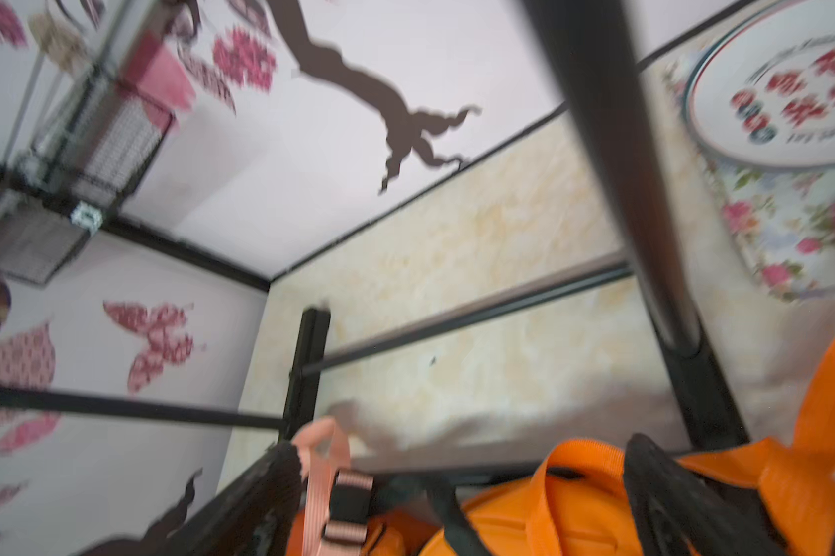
The distance separating the orange bag at <555, 526> from the fingertips is 181 millimetres.
